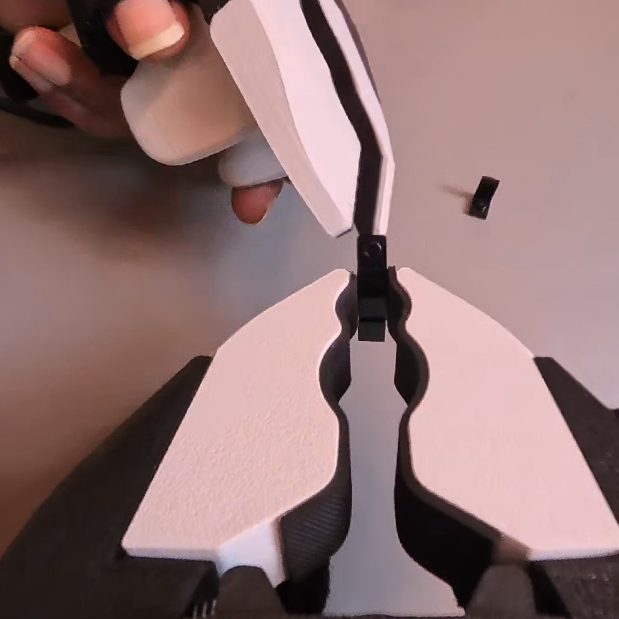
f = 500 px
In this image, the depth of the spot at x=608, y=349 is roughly 18.7 centimetres.
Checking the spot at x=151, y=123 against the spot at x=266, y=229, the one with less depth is the spot at x=151, y=123.
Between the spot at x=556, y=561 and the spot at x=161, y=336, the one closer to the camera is the spot at x=556, y=561.
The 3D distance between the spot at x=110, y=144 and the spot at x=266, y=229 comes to 8.1 centimetres.
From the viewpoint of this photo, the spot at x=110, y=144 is 23.5 centimetres away.
